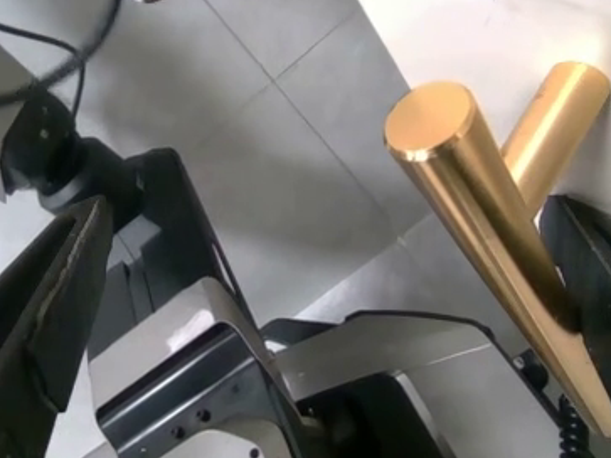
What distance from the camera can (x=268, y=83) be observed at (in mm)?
661

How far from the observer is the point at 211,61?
634 millimetres

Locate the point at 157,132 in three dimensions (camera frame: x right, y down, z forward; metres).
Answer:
(-0.182, -0.119, 0.670)

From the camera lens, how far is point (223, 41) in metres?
0.621

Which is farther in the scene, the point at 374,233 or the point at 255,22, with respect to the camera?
the point at 374,233

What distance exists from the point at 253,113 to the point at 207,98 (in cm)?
5.8

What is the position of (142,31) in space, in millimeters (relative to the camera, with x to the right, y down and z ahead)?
(-180, -218, 598)

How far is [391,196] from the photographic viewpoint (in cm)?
82.2

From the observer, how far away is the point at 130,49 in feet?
1.991

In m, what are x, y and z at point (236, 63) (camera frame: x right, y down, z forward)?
(-0.081, -0.193, 0.638)

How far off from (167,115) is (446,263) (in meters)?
0.501

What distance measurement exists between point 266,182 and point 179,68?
0.195m

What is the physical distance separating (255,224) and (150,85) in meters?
0.255

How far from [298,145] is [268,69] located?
4.26 inches

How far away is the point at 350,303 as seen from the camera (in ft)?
3.207

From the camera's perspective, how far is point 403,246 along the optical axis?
2.972 ft

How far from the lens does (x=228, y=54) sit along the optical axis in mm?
631

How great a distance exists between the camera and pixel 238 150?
2.320 ft

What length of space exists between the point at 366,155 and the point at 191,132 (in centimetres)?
23.7
